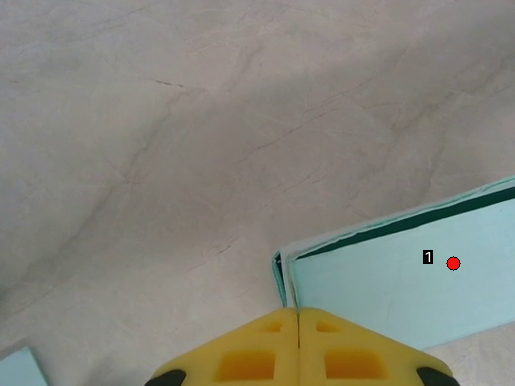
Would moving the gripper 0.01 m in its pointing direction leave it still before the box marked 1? Yes
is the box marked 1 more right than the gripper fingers Yes
